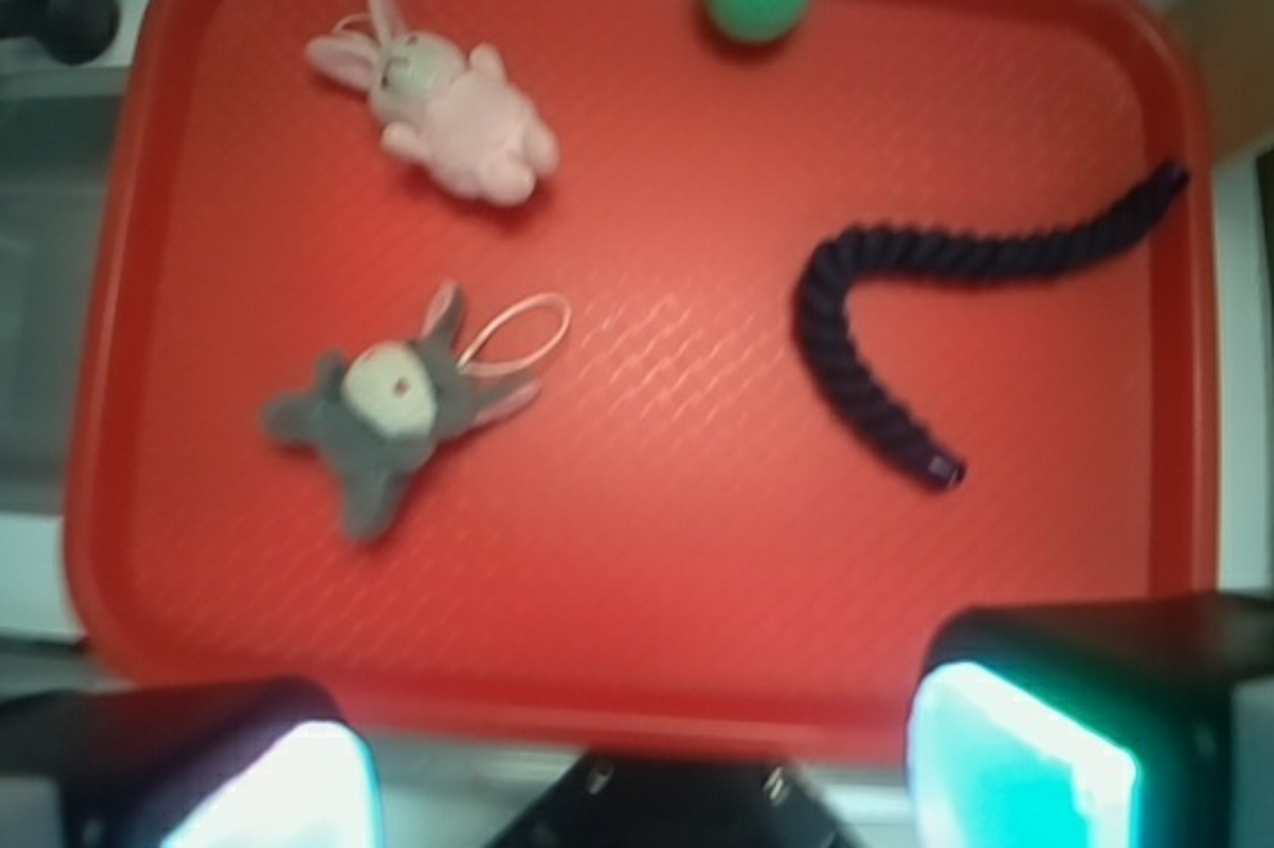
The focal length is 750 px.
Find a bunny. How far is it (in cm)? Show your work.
Pixel: (458, 120)
Edge pixels: (385, 149), (496, 50)
Size in pixels = sqrt((496 - 385)**2 + (149 - 50)**2) = 149 px
Real size ~ 5.2 cm
Distance = focal length * real size / size in pixels = 750 * 5.2 / 149 = 26.2 cm
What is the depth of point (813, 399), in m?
0.27
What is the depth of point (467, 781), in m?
0.26
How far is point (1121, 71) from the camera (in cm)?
28.9
